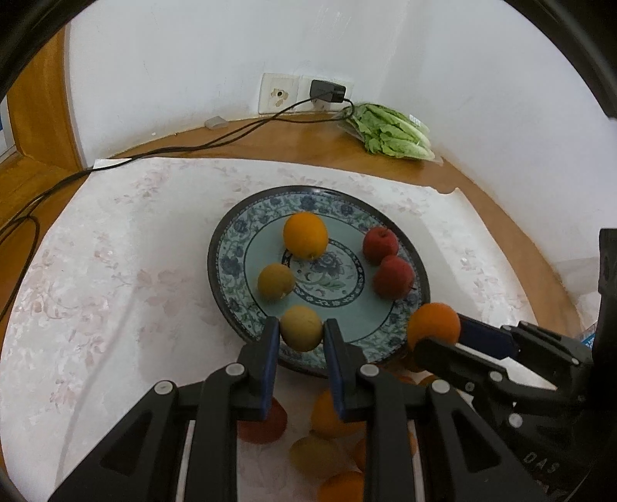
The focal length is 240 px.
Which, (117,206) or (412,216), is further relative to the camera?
(412,216)

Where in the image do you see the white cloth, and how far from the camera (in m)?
(116, 270), 0.148 m

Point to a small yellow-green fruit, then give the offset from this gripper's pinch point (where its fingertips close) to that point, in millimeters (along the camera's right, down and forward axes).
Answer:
(276, 282), offset (-13, -23, 16)

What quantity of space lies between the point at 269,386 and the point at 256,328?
64 mm

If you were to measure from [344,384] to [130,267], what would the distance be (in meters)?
0.173

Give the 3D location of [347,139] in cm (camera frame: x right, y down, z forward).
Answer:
(9.3, -23.5, 39.8)

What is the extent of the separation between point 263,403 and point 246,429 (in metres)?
0.041

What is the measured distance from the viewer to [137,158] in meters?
0.245

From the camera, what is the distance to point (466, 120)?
409 mm

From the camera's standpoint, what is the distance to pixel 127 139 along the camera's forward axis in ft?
0.844

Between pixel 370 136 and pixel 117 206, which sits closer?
pixel 117 206

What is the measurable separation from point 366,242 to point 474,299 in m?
0.147

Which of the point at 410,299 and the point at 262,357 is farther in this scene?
the point at 410,299

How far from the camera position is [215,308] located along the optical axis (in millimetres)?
151

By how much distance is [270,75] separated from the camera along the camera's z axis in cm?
33.8

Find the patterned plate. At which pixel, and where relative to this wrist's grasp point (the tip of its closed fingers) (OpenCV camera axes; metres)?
(228, 247), offset (-0.052, -0.047, 0.039)

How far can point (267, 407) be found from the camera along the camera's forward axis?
2.71 inches

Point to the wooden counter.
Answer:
(293, 143)

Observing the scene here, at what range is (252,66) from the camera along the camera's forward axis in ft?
0.998

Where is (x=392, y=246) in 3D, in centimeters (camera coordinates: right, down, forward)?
(7.6, -1.4, 18.0)

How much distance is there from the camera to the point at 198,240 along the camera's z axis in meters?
0.183
